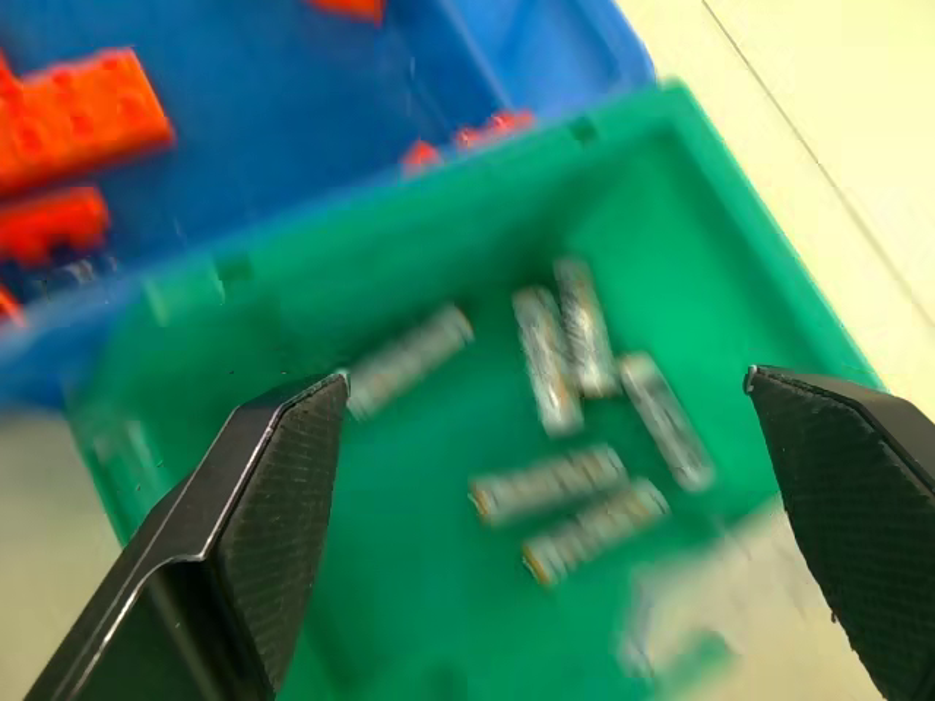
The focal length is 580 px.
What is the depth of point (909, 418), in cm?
7.0
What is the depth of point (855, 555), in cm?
7.3
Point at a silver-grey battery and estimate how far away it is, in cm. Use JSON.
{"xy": [395, 368], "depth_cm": 19.2}
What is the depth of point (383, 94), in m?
0.223
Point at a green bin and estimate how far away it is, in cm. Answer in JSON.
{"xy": [719, 273], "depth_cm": 15.8}
